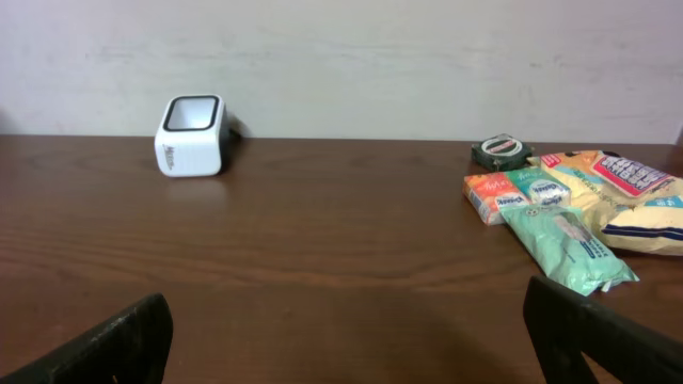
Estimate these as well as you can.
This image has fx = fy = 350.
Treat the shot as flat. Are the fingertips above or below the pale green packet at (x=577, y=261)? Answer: Below
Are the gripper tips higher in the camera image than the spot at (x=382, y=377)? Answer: Yes
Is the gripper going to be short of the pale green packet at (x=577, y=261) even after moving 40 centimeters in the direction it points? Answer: No
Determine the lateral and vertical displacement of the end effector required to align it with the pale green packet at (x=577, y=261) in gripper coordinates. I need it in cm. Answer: Right by 21.0 centimeters, then down by 11.1 centimeters
